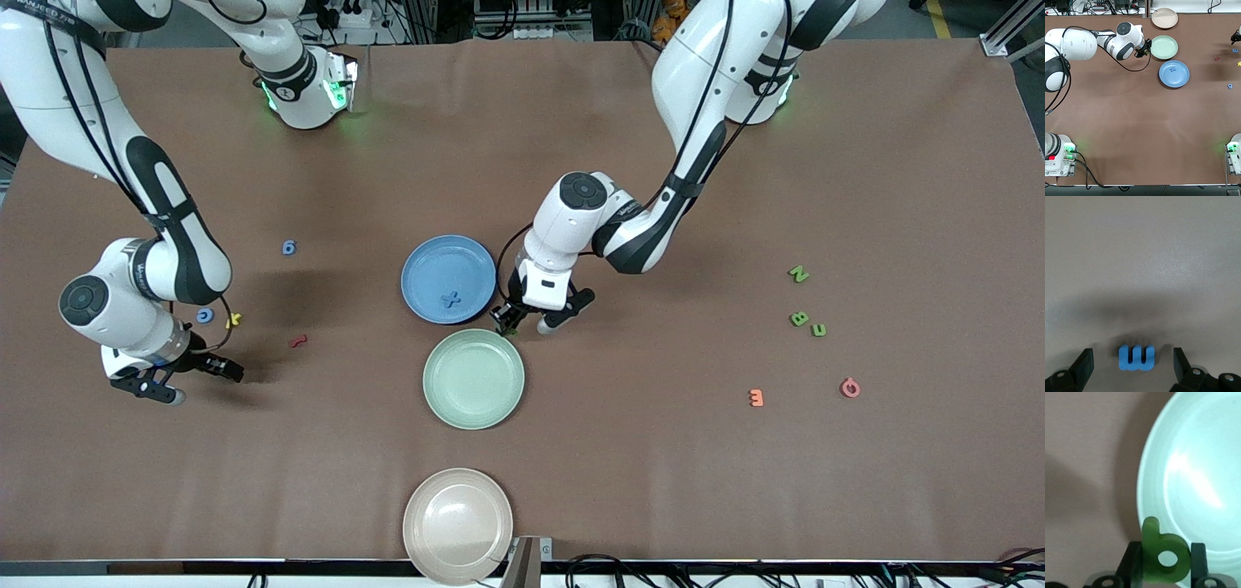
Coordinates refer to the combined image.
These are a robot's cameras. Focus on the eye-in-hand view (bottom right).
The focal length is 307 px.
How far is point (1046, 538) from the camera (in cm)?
20.7
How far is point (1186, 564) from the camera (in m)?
0.147
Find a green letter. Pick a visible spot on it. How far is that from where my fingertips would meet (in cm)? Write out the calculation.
Where the fingertips would meet: at (1166, 569), depth ≈ 16.4 cm
Green letter: at (1165, 551), depth ≈ 16.0 cm
Forward = object depth - fingertip depth = 16.0 - 16.4 = -0.4 cm
Right of the fingertips ≈ 0.0 cm
Down from the fingertips ≈ -1.1 cm
Distance = sqrt(forward^2 + right^2 + down^2) = sqrt((-0.4)^2 + 0.0^2 + (-1.1)^2) = 1.2 cm
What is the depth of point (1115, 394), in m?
0.215
